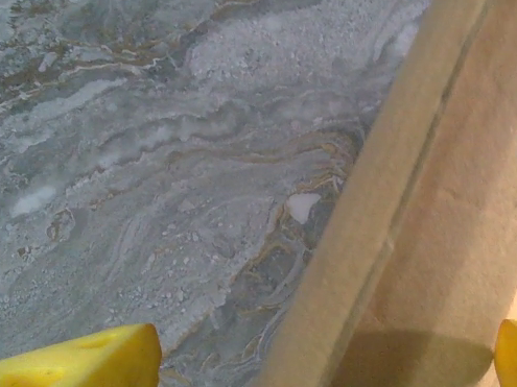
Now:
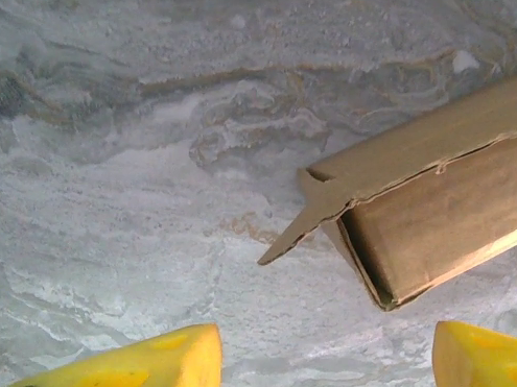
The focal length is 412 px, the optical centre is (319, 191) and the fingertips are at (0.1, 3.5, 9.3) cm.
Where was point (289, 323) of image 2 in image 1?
out of view
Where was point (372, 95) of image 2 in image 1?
[248, 320]
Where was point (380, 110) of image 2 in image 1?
[268, 325]
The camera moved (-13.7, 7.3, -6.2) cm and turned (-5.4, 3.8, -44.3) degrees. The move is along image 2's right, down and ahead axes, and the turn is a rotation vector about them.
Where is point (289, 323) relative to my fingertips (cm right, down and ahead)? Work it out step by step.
In image 1: out of view, so can't triangulate
Depth ~ 31.5 cm
Right of the camera = (x - centre x) * depth / focal length = (289 - 319) * 31.5 / 412 = -2.3 cm
Down from the camera = (y - centre y) * depth / focal length = (323 - 191) * 31.5 / 412 = 10.1 cm
From the fingertips = (right, down, depth) - fingertips = (-2.3, 10.1, 31.5) - (0.1, 3.5, 9.3) = (-2.4, 6.6, 22.2) cm
Between the fingers? no
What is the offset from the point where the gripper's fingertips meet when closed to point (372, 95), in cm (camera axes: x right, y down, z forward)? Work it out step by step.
In image 1: (248, 320)
Lens distortion: small
With the camera's turn undone = (248, 320) rotated by (5.4, -3.8, 44.3) degrees = (167, 189)
Parallax in x = 167 - 372 = -205 px
Pixels from centre = 167 - 319 = -152 px
Depth = (focal length * move right - pixels from centre * move ahead) / parallax = (412 * (-13.7) - (-152) * (-6.2)) / (-205) = (-5644.4 - 942.4) / (-205) = -6586.8 / (-205) = 32.1 cm
Right of the camera = (x - centre x) * depth / focal length = (372 - 319) * 32.1 / 412 = 4.1 cm
Down from the camera = (y - centre y) * depth / focal length = (95 - 191) * 32.1 / 412 = -7.5 cm
From the fingertips = (right, down, depth) - fingertips = (4.1, -7.5, 32.1) - (0.1, 3.5, 9.3) = (4.0, -11.0, 22.8) cm
Between the fingers? no
